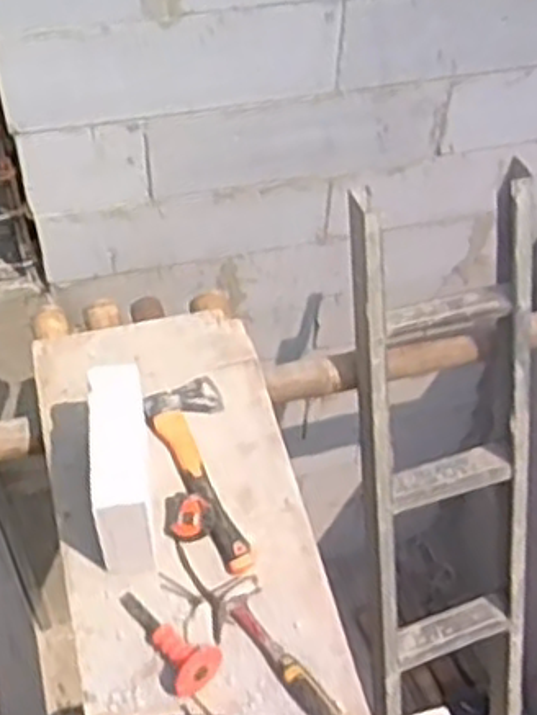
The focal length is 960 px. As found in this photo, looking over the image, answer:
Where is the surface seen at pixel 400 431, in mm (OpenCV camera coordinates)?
(373, 205, 2717)

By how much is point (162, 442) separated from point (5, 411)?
81.5cm

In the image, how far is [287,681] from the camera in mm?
1356

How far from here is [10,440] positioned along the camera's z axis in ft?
5.61

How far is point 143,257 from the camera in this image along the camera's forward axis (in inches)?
80.55

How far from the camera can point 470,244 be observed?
2229 millimetres

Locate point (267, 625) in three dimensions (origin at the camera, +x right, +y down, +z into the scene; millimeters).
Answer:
(0, 386, 1408)

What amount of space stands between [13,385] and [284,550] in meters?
1.00

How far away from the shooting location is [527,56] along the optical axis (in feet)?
6.21

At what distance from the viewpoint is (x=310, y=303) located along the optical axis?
90.79 inches

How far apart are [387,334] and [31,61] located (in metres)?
0.77

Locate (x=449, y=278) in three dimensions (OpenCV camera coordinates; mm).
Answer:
(435, -190, 2294)

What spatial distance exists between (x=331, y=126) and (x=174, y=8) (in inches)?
16.50

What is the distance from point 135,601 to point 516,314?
2.748 feet

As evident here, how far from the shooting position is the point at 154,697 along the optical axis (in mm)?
1372

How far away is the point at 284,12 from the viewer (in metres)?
1.67

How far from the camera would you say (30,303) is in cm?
207.9
